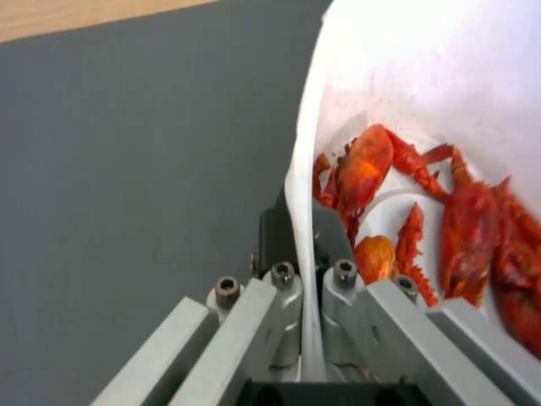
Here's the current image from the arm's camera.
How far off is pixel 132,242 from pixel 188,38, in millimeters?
158 mm
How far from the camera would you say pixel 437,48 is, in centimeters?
17.6 cm
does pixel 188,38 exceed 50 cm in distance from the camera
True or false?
false
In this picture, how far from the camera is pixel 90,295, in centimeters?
18.0 cm
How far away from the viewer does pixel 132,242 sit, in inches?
7.6 in
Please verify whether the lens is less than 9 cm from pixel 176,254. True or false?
false
